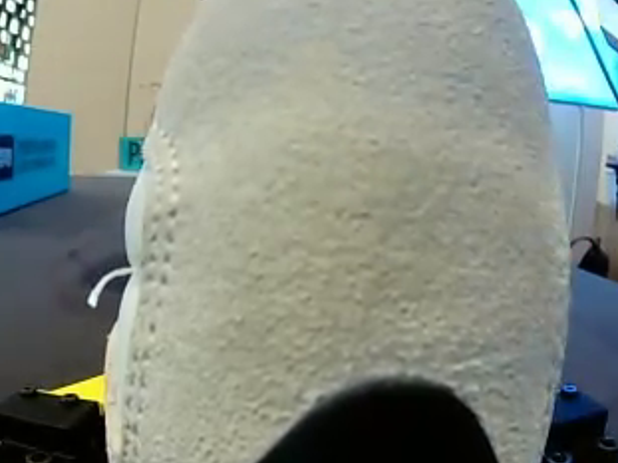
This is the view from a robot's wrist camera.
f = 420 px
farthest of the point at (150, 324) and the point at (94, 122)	The point at (94, 122).
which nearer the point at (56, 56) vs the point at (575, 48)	The point at (575, 48).
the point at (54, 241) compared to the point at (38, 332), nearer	The point at (38, 332).
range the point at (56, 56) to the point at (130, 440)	2868 millimeters.
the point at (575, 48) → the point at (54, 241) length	1946 millimeters.
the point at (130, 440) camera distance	49 millimeters.
